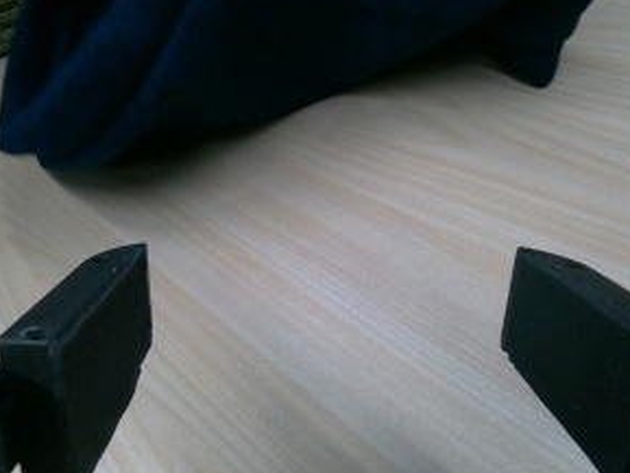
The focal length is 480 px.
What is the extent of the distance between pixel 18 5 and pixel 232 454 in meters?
0.367

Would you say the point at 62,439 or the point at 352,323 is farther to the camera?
the point at 352,323

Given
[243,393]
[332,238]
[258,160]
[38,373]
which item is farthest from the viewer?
[258,160]

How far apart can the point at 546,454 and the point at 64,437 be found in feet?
0.410

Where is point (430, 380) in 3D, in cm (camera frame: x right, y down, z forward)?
(3.6, 4.5, 15.0)

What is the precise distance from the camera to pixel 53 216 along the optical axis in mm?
221

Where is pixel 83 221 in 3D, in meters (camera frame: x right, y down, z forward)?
(-0.109, -0.007, 0.216)

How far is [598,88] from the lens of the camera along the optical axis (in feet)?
0.760

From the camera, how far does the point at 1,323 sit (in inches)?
7.18

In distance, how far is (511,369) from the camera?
0.150 m

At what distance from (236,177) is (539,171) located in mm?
131

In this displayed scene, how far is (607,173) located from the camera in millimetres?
197

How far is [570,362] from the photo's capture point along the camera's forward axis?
82mm

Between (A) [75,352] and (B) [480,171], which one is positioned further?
(B) [480,171]

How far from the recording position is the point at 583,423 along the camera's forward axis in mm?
80

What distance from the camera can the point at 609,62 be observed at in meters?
0.244

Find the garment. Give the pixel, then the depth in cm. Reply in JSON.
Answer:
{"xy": [253, 51], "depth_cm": 20.9}

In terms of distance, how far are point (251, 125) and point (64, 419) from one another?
0.673 ft
